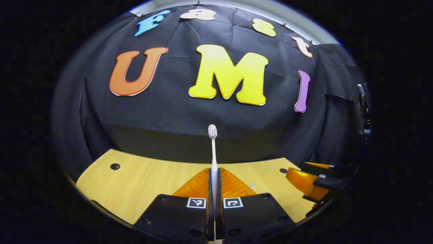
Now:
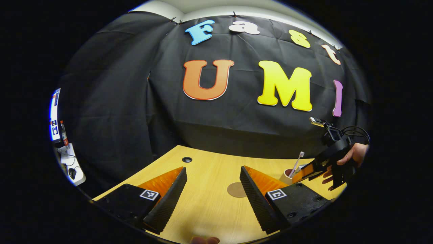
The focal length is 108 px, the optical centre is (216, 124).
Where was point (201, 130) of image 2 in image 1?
[126, 132]
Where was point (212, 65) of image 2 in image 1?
[143, 54]
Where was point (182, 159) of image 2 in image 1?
[111, 166]
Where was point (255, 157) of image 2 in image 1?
[194, 163]
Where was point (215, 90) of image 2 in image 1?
[139, 83]
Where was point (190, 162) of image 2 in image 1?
[117, 170]
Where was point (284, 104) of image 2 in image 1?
[225, 96]
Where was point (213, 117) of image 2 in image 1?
[137, 116]
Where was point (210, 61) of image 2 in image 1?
[142, 51]
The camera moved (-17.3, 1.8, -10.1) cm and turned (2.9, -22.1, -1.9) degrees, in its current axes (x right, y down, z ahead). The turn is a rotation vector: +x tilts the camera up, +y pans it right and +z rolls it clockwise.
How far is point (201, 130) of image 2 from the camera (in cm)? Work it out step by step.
Same point in image 1: (126, 132)
Lens distortion: too large to triangulate
Estimated depth: about 64.1 cm
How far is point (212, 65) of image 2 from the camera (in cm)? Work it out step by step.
Same point in image 1: (143, 54)
Lens distortion: too large to triangulate
Estimated depth: about 58.5 cm
